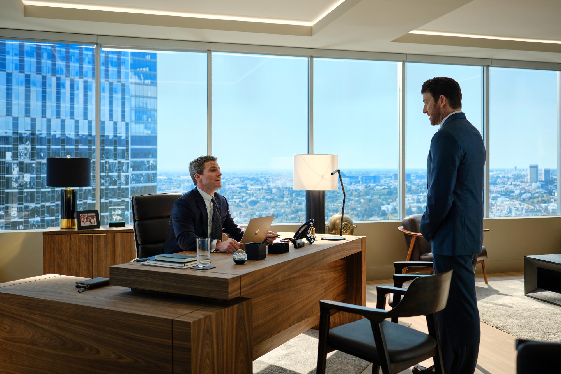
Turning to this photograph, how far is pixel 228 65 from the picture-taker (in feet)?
17.3

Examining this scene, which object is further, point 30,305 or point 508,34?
point 508,34

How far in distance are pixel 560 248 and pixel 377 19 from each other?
4475mm

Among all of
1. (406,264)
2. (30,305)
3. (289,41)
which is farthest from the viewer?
(289,41)

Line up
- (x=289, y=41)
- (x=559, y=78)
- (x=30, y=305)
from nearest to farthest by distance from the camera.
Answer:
(x=30, y=305) → (x=289, y=41) → (x=559, y=78)

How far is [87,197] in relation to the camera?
4891 mm

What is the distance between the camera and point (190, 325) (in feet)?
5.54

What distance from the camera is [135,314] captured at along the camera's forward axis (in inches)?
71.5

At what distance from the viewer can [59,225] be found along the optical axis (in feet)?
15.9

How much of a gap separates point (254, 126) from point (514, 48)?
3.49 meters

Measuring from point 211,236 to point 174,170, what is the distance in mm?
2196

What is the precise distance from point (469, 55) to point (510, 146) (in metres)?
1.47

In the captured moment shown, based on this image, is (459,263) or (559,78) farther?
(559,78)

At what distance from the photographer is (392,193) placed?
5801 mm

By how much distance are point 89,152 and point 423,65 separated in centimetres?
446

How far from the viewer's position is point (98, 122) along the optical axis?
16.0ft

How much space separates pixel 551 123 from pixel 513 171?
97cm

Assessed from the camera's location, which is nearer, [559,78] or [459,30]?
[459,30]

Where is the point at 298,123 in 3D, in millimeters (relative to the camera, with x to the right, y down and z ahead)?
(239, -820, 5480)

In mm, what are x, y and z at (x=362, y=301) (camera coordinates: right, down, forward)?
(669, 934, 3453)

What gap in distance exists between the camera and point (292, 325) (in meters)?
2.70

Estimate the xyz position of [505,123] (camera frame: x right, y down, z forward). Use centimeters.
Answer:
(324, -92, 607)

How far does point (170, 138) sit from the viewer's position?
16.8 ft
